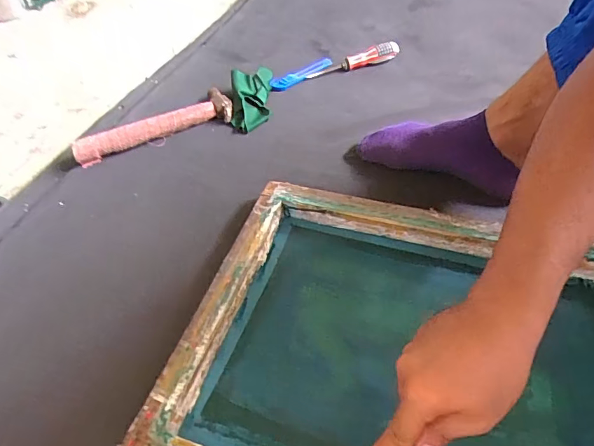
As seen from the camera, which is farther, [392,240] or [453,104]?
[453,104]

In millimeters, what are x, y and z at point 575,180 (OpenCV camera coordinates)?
(195, -30, 301)

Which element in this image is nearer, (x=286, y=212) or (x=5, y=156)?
(x=286, y=212)

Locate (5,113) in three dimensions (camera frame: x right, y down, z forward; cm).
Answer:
(-58.6, -22.1, 86.8)

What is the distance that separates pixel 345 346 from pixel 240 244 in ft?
0.56

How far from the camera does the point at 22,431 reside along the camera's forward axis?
0.43 metres

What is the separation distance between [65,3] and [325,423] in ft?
4.10

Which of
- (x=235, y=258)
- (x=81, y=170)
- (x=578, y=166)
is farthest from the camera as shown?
(x=81, y=170)

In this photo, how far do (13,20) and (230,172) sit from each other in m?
0.89

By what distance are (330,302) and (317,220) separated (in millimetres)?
117

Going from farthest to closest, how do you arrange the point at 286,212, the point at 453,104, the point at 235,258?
the point at 453,104 → the point at 286,212 → the point at 235,258

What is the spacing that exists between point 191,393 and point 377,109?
512 millimetres

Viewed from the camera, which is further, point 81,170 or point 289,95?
point 289,95

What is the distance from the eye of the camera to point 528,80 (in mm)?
492

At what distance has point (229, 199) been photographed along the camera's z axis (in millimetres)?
623

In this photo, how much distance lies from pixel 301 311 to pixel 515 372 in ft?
0.80

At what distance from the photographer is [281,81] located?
2.528ft

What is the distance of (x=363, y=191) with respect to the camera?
2.052 feet

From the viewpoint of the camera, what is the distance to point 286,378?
1.476ft

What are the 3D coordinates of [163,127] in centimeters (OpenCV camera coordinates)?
(-21.2, -15.1, 68.5)

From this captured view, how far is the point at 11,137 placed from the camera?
2.712 feet

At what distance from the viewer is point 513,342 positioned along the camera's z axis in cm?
31.0

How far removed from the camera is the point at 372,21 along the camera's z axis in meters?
0.92
